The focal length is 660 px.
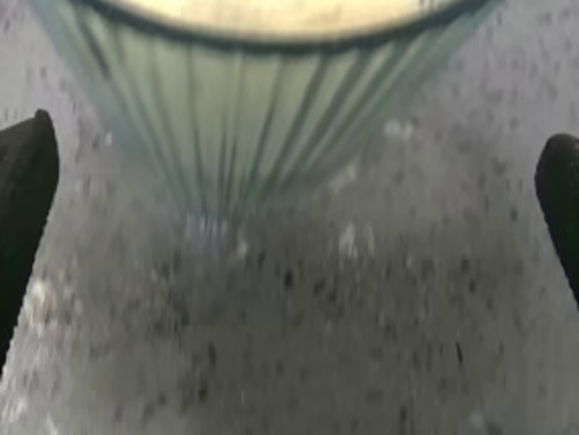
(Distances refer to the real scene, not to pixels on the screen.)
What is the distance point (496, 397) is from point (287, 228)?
68mm

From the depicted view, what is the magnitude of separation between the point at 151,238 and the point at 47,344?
0.121 feet

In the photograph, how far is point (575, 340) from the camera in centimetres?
18.0

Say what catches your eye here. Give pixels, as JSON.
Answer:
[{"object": "cup", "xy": [267, 29]}]

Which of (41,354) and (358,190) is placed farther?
(358,190)

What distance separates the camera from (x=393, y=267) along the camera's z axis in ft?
0.587

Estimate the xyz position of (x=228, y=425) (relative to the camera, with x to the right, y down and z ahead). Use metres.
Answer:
(-0.015, 0.051, 0.164)

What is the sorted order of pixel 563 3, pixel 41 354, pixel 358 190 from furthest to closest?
1. pixel 563 3
2. pixel 358 190
3. pixel 41 354

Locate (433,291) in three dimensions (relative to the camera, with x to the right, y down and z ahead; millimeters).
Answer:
(38, 19, 178)

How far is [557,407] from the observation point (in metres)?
0.175

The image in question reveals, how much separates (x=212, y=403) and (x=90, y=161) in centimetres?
7.1

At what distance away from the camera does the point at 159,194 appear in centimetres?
17.5

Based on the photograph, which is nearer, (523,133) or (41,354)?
(41,354)

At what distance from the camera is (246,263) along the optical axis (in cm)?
17.4

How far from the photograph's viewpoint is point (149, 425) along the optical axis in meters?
0.162

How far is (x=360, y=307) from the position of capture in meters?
0.175

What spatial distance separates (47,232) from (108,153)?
0.087ft

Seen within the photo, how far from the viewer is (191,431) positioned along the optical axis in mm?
163
